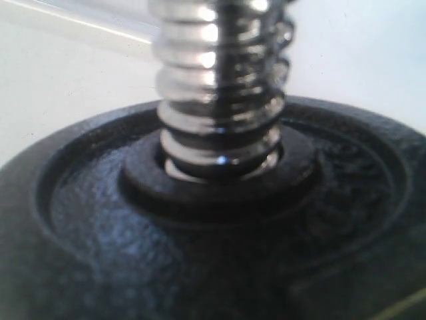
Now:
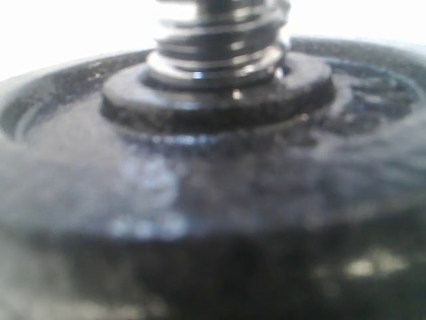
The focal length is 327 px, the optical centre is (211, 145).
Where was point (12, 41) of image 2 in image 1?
out of view
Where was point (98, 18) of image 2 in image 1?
out of view
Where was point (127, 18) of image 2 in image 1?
out of view
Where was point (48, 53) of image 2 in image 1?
out of view
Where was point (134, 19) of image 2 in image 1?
out of view
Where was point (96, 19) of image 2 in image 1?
out of view
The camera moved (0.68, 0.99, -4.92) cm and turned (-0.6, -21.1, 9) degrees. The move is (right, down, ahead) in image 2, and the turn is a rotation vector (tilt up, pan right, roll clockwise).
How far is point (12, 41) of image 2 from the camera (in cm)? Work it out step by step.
Match in image 1: out of view, so can't triangulate
Estimated depth ≈ 36.1 cm
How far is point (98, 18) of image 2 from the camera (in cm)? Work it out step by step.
Match in image 1: out of view, so can't triangulate
Estimated depth ≈ 34.9 cm
